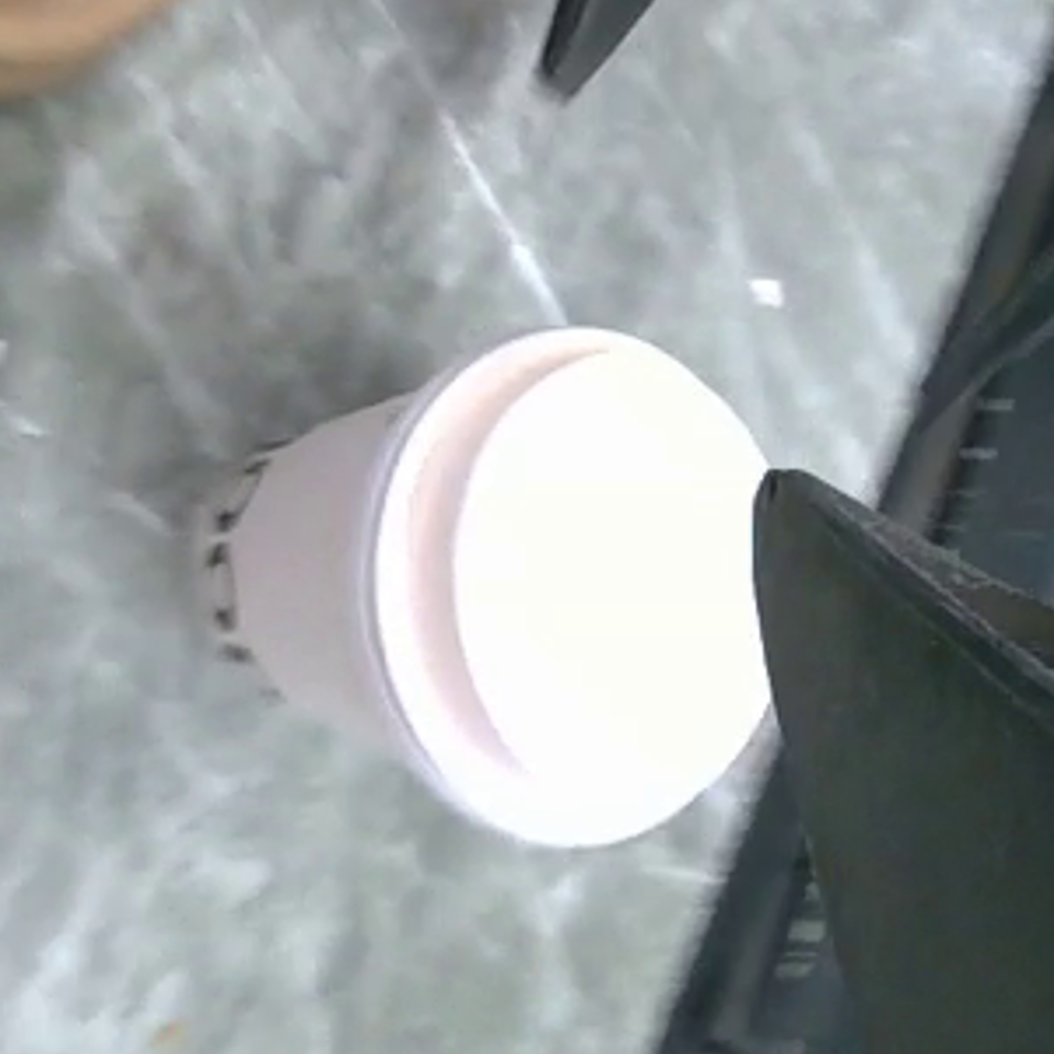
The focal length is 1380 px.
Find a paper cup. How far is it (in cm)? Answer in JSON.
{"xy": [495, 572], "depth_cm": 21.9}
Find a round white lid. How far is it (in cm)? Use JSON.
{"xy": [604, 537], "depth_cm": 23.4}
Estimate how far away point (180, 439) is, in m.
0.32
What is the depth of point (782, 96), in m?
0.45
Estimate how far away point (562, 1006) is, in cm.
36.0
